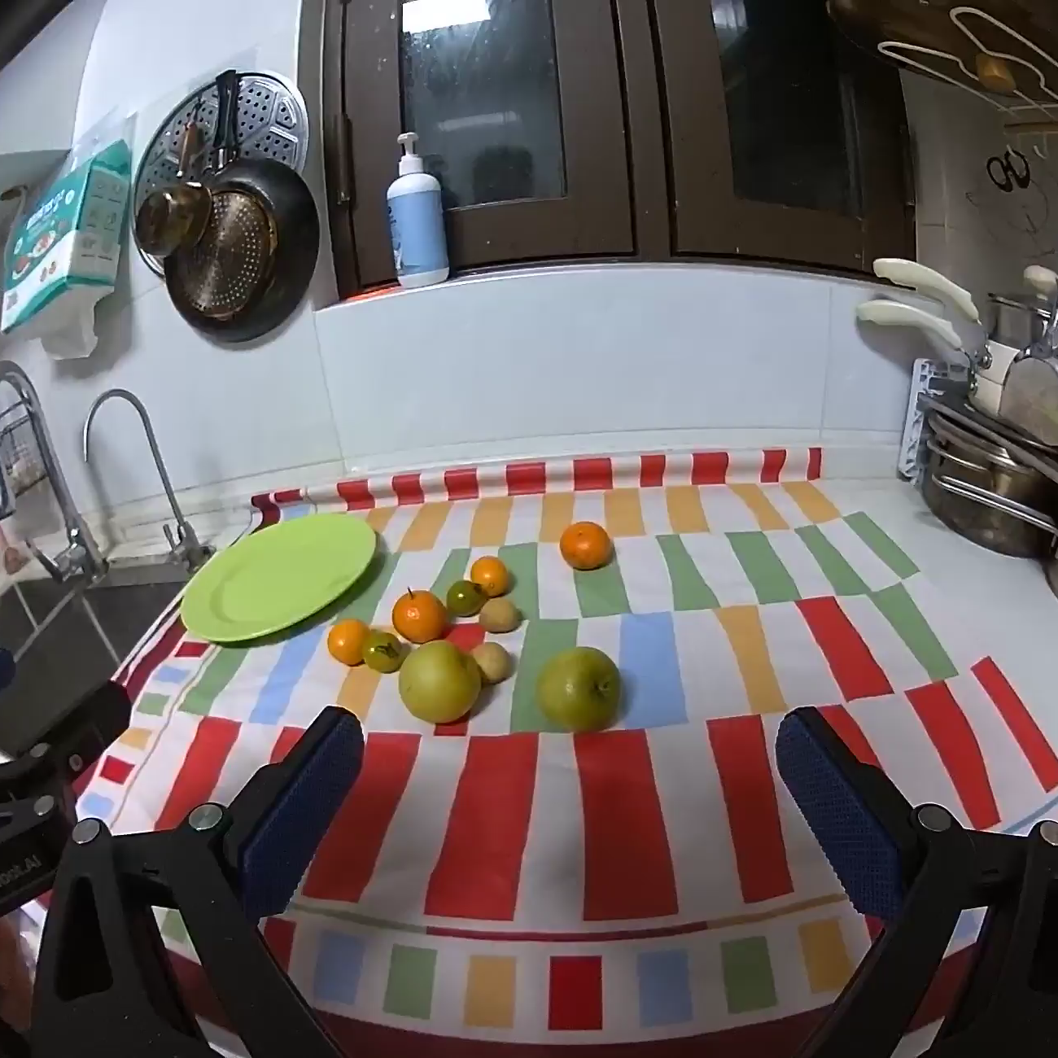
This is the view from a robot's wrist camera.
(1) Looking at the gripper camera image, is the green apple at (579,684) narrower than 30 mm?
Solution: No
(2) Compared to the striped cloth at (529,883), which way vertically is the green plate at (280,574) in the image, down or up?
Solution: Up
(3) Image-space vertical direction of the soap bottle relative to the green plate at (280,574): up or down?
Solution: Up
(4) Taking the green apple as the fixed target, in which direction, right or left, must the green plate at (280,574) travel within the frame?
Solution: Right
